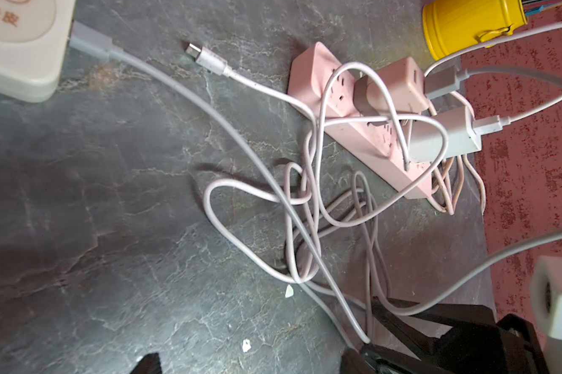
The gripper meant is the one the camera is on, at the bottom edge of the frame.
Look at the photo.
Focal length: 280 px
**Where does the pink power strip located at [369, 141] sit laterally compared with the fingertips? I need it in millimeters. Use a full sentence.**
Taken left-right from the claw, the pink power strip located at [369, 141] is located 106 millimeters to the right.

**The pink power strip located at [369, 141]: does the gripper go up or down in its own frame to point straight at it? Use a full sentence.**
In the gripper's frame, pointing straight at the pink power strip located at [369, 141] requires the gripper to move up.

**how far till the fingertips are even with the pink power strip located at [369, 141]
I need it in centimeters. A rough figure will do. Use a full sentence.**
Depth-wise, along the approach, the pink power strip located at [369, 141] lies in front of the fingers by 19 centimeters.

